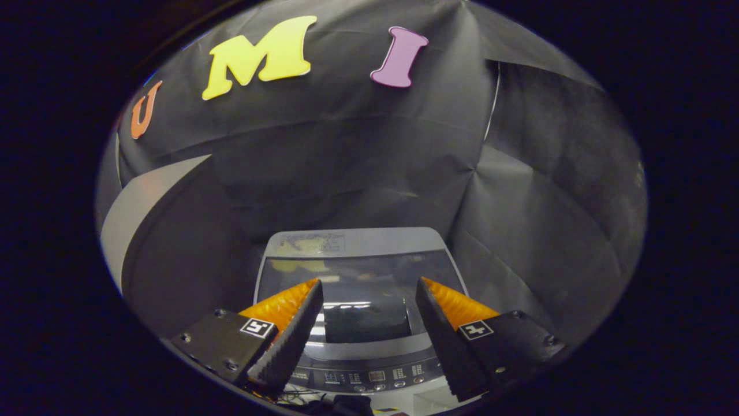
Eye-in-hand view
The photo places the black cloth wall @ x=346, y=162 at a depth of 24 inches.
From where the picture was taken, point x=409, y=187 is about 28 inches away.
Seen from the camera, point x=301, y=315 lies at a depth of 4 inches.
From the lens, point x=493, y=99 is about 17 inches away.
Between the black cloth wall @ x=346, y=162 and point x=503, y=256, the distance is 27 inches.
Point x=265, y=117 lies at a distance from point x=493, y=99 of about 29 inches.
